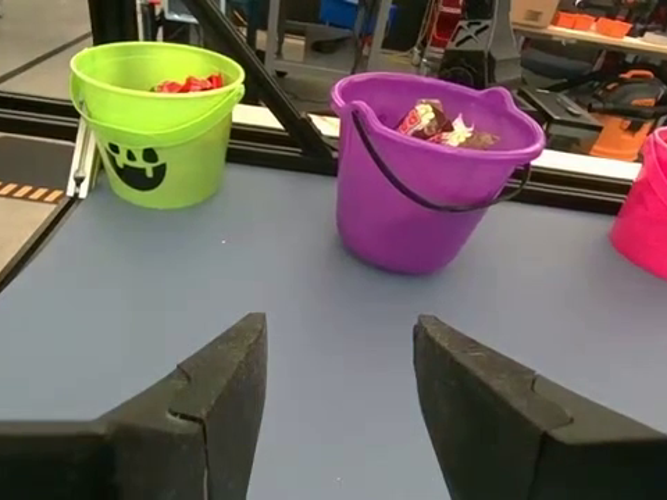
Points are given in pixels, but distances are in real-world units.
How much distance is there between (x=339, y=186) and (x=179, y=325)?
0.560 ft

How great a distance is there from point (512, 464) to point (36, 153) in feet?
7.84

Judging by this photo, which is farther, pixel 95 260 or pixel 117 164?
pixel 117 164

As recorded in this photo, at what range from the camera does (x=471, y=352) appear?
8.6 cm

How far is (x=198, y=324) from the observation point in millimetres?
311

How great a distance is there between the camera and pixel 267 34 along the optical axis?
2.36 meters

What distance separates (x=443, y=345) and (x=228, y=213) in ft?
1.19

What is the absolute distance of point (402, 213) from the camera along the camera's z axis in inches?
13.41

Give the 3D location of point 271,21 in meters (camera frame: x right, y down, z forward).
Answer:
(-0.326, -1.193, 2.326)

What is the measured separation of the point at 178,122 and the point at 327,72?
2644 millimetres

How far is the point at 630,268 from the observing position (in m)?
0.48

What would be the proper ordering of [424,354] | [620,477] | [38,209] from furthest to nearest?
[38,209]
[424,354]
[620,477]

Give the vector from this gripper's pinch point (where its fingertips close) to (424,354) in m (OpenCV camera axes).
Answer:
(0.017, 0.003, -0.012)

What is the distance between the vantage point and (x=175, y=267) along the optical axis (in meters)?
0.35

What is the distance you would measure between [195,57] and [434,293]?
0.32m

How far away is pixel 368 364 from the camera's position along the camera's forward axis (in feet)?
1.03

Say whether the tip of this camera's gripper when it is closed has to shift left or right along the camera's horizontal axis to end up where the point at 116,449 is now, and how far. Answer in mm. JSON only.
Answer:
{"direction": "left", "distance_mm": 19}

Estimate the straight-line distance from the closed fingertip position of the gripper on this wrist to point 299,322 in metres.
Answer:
0.23

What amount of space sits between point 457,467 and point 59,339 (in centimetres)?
27.9

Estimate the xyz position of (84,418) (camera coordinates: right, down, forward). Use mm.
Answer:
(-140, 95, 242)

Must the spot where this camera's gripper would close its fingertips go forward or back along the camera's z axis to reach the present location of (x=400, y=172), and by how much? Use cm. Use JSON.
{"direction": "forward", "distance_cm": 20.5}

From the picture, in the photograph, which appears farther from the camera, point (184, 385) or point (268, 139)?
point (268, 139)

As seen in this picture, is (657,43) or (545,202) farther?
(657,43)

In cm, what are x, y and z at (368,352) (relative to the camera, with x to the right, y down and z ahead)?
(2.4, 7.3, 32.3)

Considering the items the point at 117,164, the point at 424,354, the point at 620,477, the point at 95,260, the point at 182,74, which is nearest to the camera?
the point at 620,477

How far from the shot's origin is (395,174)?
31.7 centimetres

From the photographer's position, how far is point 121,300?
315 millimetres
